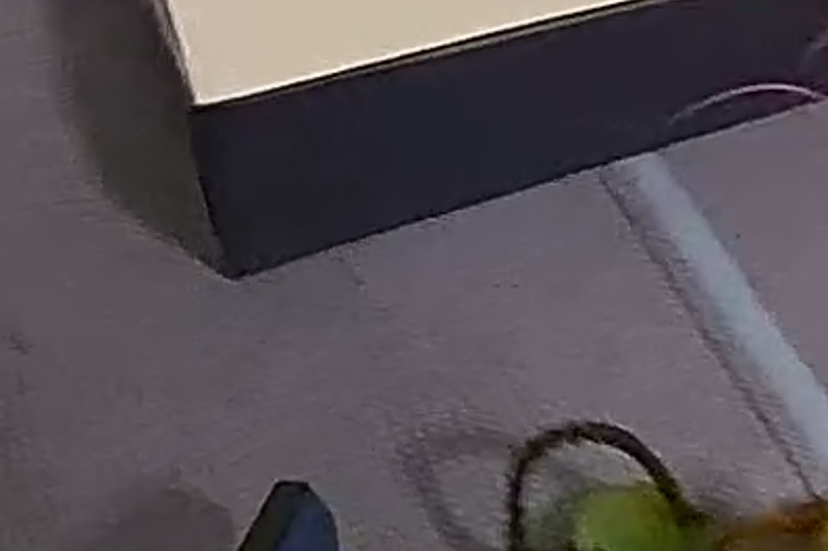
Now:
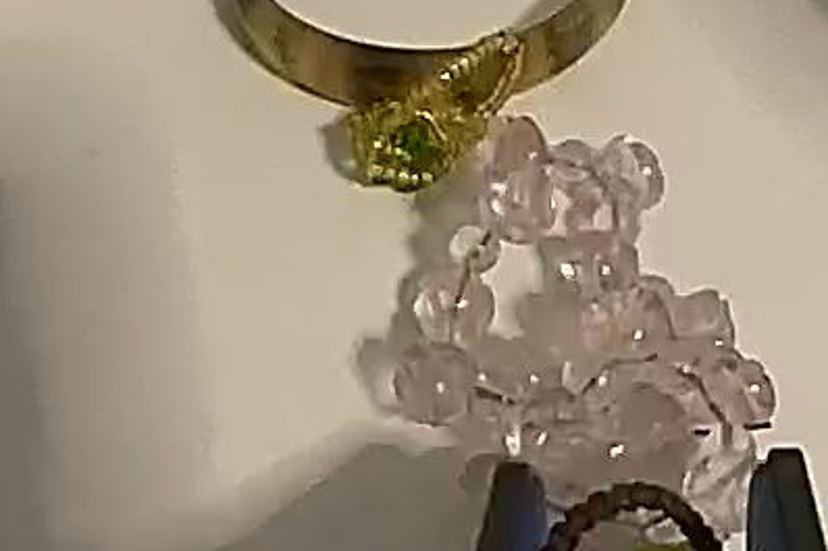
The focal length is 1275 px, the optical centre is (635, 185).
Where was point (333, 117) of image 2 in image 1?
out of view
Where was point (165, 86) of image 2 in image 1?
out of view
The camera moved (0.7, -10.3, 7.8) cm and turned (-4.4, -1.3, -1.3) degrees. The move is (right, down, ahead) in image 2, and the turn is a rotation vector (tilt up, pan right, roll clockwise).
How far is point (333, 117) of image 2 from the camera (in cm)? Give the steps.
In image 1: out of view, so can't triangulate
Depth by eye ≈ 17.4 cm
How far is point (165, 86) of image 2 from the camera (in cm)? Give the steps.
In image 1: out of view, so can't triangulate
Depth by eye ≈ 17.5 cm
